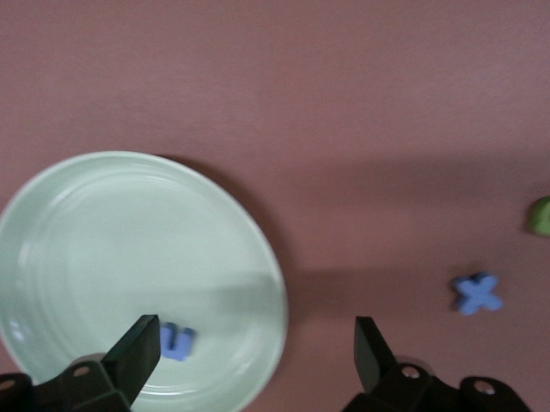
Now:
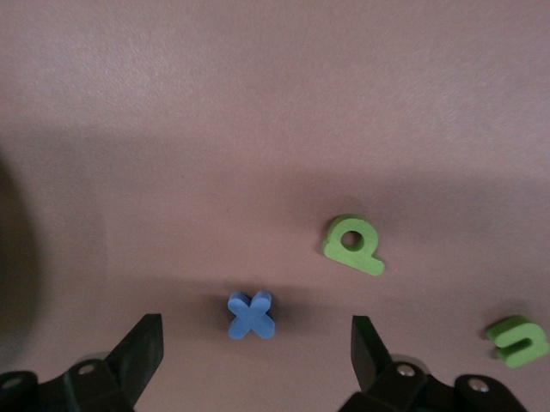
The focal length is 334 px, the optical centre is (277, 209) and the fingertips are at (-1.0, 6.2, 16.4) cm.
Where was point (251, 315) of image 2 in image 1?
[480, 293]
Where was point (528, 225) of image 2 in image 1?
out of view
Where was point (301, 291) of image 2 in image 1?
[519, 267]
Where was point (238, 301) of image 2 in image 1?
[466, 283]
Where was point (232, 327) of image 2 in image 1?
[463, 305]
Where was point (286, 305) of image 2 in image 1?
[506, 281]
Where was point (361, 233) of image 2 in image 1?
out of view
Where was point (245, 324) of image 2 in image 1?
[475, 301]
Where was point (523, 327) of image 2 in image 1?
out of view
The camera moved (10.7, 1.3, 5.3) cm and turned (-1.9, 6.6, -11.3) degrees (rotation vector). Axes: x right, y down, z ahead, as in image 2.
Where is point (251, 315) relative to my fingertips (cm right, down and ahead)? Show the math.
In image 1: (480, 293)
Lens distortion: small
With the camera's turn undone = (480, 293) rotated by (1.9, -6.6, 11.3) degrees = (412, 309)
Shift in x = 412 − 251 = 161 px
Pixels from centre = 412 − 277 = 135 px
Depth = (focal length × move right − pixels from centre × move ahead) / shift = (334 × 10.7 − 135 × 5.3) / 161 = (3573.8 − 715.5) / 161 = 2858.3 / 161 = 17.8 cm
Right of the camera = (x − centre x) × depth / focal length = (251 − 277) × 17.8 / 334 = -1.4 cm
Down from the camera = (y − centre y) × depth / focal length = (315 − 209) × 17.8 / 334 = 5.6 cm
From the fingertips = (right, down, depth) − fingertips = (-1.4, 5.6, 17.8) − (-1.0, 6.2, 16.4) = (-0.4, -0.6, 1.4) cm
Would the fingertips close on that exact spot? maybe
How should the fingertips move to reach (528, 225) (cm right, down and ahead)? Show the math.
In image 1: out of view, so can't triangulate
Estimated depth ≈ 16.8 cm
Right of the camera = (x − centre x) × depth / focal length = (528 − 277) × 16.8 / 334 = 12.6 cm
Down from the camera = (y − centre y) × depth / focal length = (225 − 209) × 16.8 / 334 = 0.8 cm
From the fingertips = (right, down, depth) − fingertips = (12.6, 0.8, 16.8) − (-1.0, 6.2, 16.4) = (13.6, -5.4, 0.4) cm
Would the fingertips close on that exact spot? no
